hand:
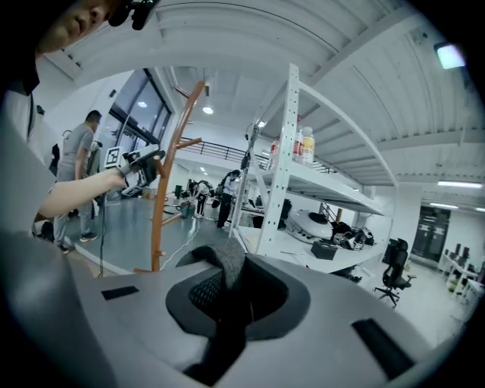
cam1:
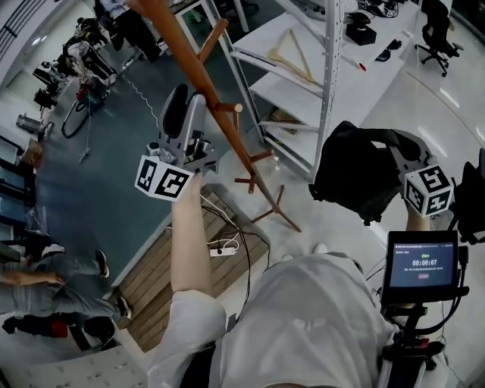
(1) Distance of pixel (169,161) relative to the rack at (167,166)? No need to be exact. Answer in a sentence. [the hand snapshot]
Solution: The vector from the rack at (167,166) to pixel (169,161) has a length of 17 mm.
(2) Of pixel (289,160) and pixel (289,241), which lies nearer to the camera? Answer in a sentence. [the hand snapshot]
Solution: From the camera's viewpoint, the closer of pixel (289,160) and pixel (289,241) is pixel (289,160).
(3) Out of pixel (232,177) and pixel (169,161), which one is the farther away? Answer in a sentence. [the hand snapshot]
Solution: Given pixel (232,177) and pixel (169,161), the farther one from the lens is pixel (232,177).
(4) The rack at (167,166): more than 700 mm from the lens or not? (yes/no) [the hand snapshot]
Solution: No
